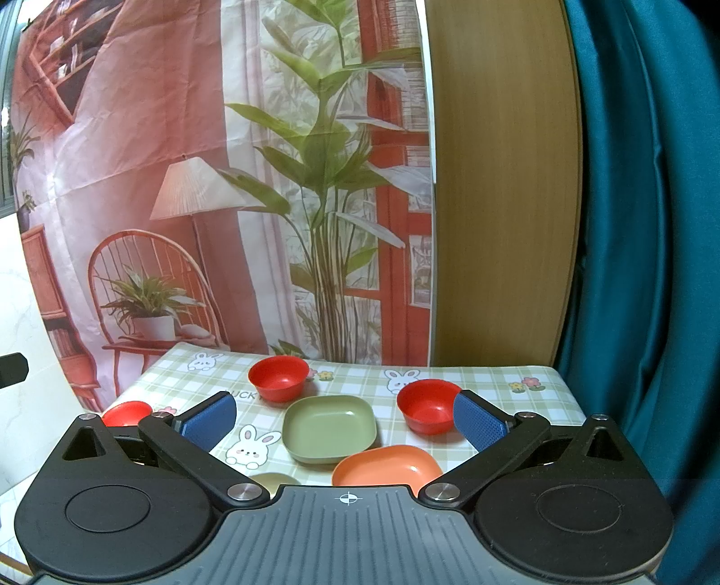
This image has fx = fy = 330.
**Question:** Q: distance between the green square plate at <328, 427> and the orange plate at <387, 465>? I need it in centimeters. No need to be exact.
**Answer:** 13

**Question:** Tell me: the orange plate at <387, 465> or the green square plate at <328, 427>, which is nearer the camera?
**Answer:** orange plate

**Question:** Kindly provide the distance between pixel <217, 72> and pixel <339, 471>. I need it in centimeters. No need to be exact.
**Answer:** 75

